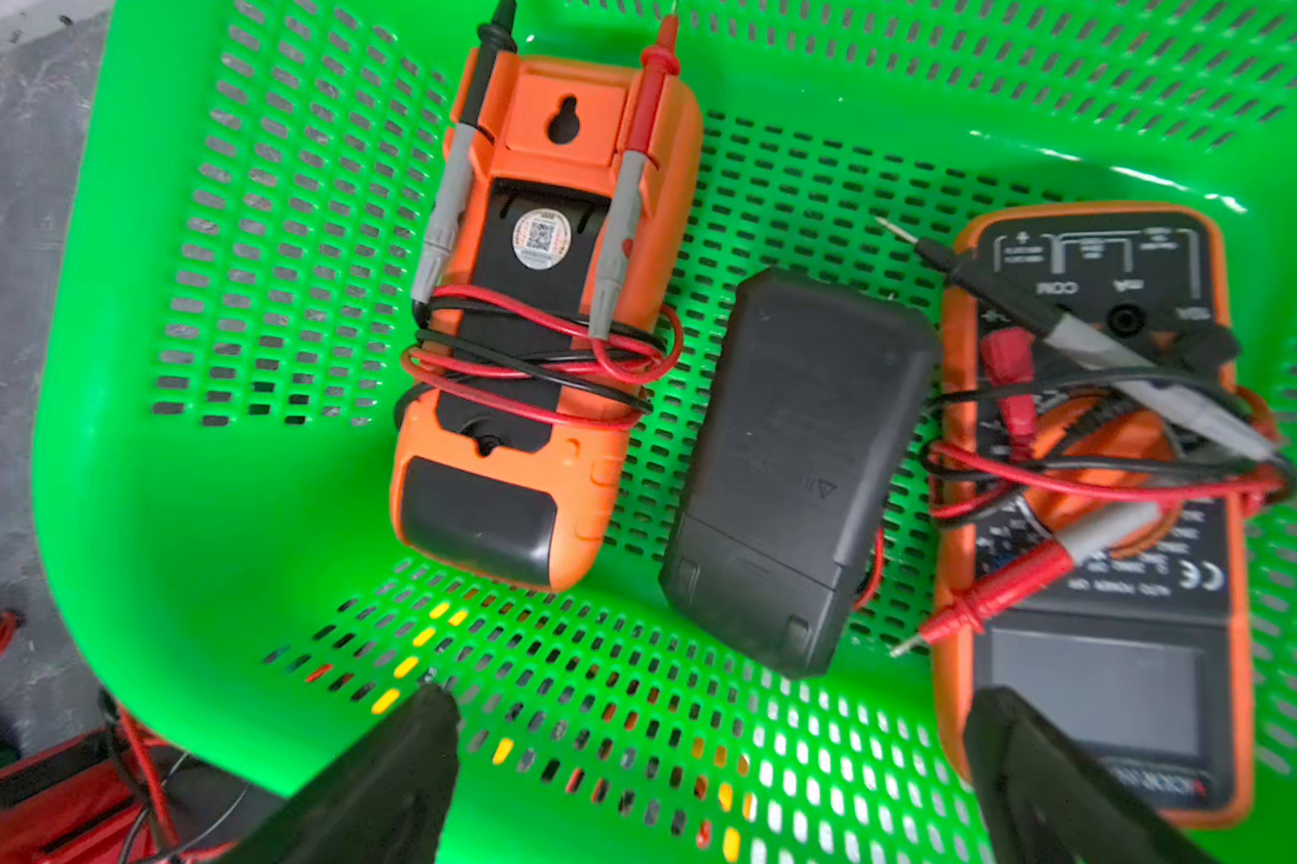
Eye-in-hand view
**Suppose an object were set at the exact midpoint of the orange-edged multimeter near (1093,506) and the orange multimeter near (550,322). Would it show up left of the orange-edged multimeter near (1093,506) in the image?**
Yes

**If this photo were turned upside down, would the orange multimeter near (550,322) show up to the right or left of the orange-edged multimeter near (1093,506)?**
Right

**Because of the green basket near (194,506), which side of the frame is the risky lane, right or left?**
Left

